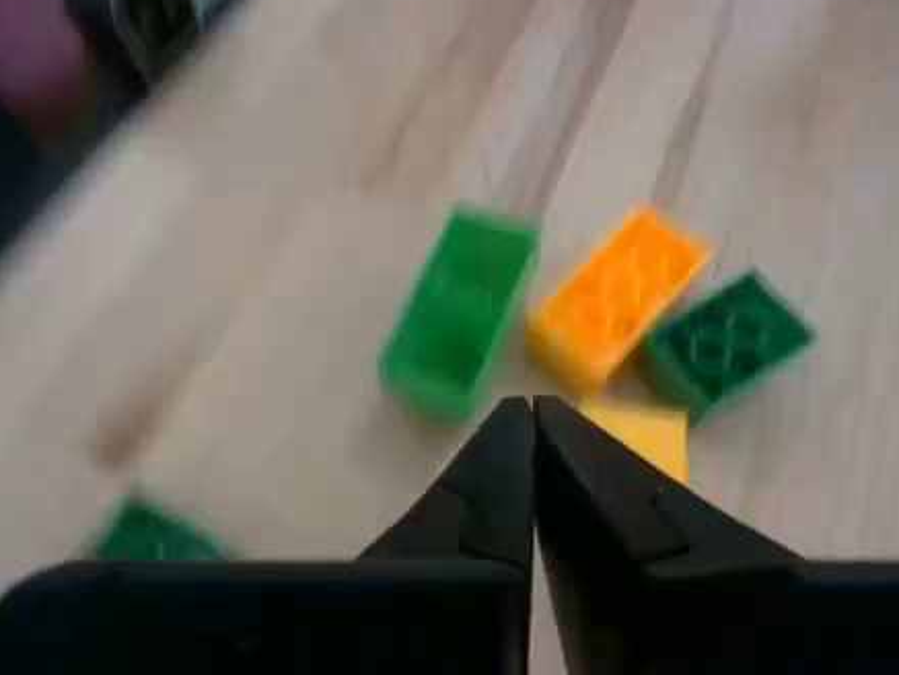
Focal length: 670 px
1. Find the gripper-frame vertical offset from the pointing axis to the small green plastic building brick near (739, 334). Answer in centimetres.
3.1 centimetres down
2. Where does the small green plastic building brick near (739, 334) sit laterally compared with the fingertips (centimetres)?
8.4 centimetres to the right
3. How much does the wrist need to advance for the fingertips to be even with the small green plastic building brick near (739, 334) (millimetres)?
111 millimetres
